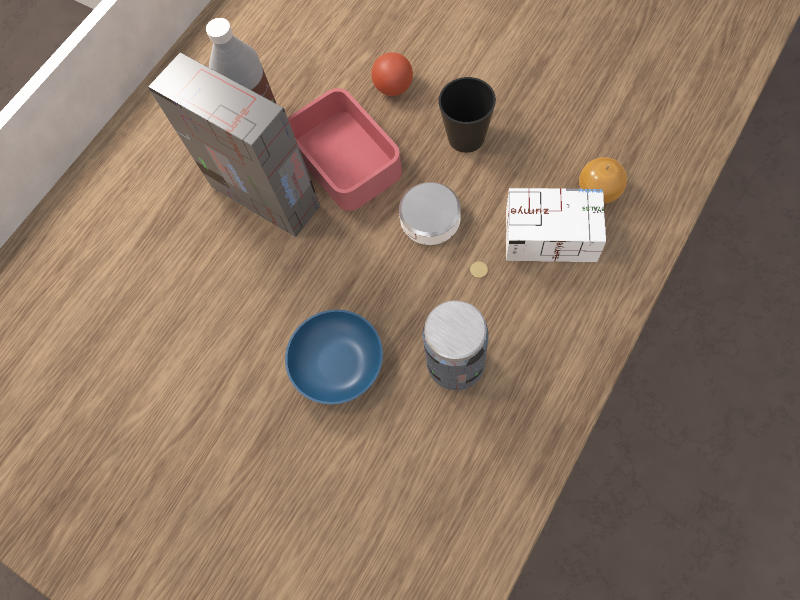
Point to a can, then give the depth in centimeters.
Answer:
(430, 213), 94.5 centimeters

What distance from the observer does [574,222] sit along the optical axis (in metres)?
0.891

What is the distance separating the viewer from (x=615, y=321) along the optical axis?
90.4 centimetres

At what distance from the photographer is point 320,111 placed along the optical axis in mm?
1032

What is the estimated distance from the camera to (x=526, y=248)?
909mm

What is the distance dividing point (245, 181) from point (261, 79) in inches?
5.82

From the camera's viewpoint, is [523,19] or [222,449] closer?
[222,449]

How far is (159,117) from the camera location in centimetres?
108.5

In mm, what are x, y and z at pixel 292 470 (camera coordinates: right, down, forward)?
(-134, 213, 866)

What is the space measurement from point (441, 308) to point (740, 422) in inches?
40.18

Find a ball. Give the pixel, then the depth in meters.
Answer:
[392,74], 1.012 meters

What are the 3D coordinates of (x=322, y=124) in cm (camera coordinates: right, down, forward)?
(-11.8, -26.7, 105.2)

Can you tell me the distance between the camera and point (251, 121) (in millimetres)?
788

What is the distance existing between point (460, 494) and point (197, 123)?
0.545 m

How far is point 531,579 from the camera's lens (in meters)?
1.413

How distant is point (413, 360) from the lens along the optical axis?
0.906m

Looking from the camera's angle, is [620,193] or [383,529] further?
[620,193]

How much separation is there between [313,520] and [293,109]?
61.0 cm

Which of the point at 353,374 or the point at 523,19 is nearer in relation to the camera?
the point at 353,374
